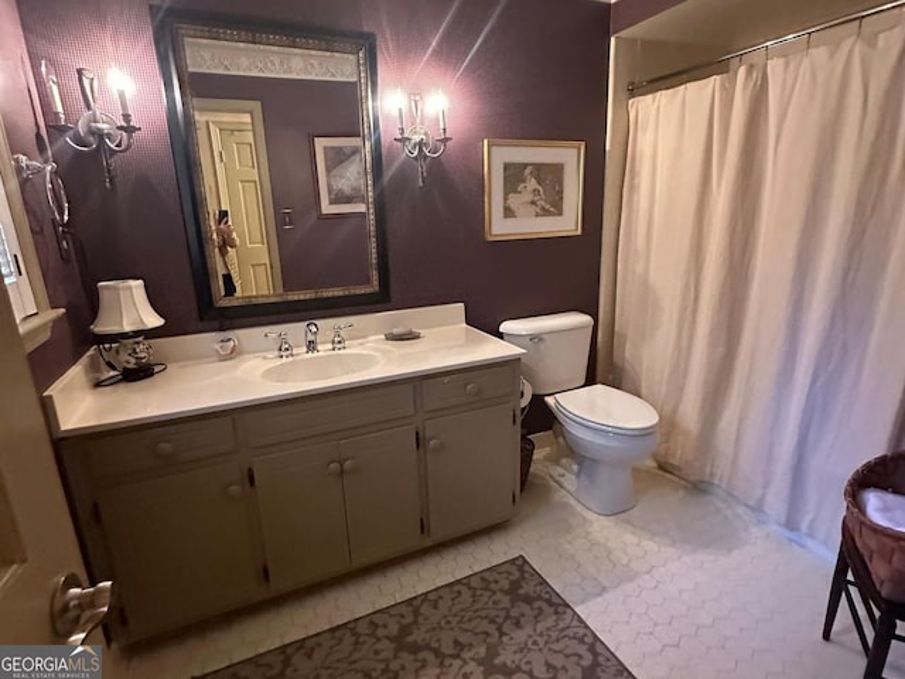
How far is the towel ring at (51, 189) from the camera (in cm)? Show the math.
Opposite edges: (14, 154), (67, 224)
Actual size ≈ 27.6 cm
Size in the image = √((67 - 14)² + (224 - 154)²) = 88 px
Focal length ≈ 490 px
Depth = focal length × actual size / size in the image = 490 × 27.6 / 88 = 153.7 cm
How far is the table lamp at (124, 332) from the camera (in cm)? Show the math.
Opposite edges: (128, 279), (128, 382)
Actual size ≈ 34.8 cm
Size in the image = 382 - 279 = 103 px
Depth = focal length × actual size / size in the image = 490 × 34.8 / 103 = 165.6 cm
